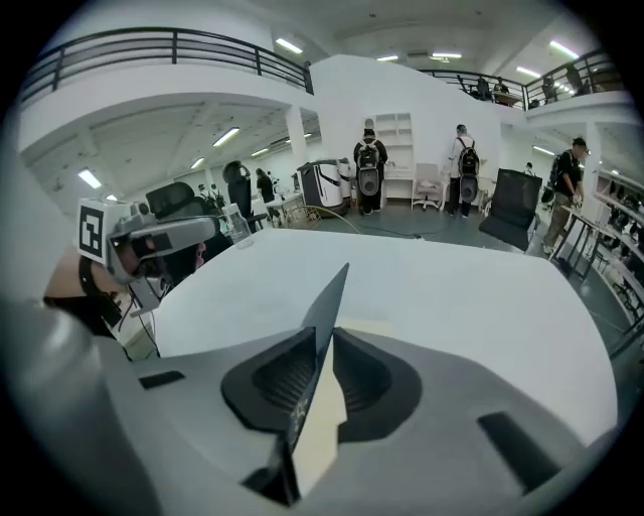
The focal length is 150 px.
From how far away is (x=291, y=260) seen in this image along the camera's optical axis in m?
0.43

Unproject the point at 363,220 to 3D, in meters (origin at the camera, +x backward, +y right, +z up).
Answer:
(-2.658, 0.740, 0.564)

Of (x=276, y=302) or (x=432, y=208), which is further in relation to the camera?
(x=432, y=208)

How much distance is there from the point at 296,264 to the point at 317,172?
2.54m

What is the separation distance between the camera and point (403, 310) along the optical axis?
24.1 centimetres

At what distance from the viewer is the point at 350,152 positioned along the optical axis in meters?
3.06

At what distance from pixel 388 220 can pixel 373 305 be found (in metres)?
2.57

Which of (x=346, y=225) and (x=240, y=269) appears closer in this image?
(x=240, y=269)

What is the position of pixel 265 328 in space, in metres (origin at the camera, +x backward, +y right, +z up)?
(-0.254, -0.108, -0.143)

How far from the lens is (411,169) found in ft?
8.78

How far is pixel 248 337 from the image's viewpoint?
9.39 inches

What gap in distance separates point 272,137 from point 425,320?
6.51 meters

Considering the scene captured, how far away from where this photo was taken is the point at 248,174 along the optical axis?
1114mm

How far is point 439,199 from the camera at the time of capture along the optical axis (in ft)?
8.59

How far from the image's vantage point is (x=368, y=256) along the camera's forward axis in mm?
392

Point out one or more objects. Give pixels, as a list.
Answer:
- dark cover (324, 302)

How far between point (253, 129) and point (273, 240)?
16.308 ft

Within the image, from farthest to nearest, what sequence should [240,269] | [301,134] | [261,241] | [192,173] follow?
[192,173]
[301,134]
[261,241]
[240,269]
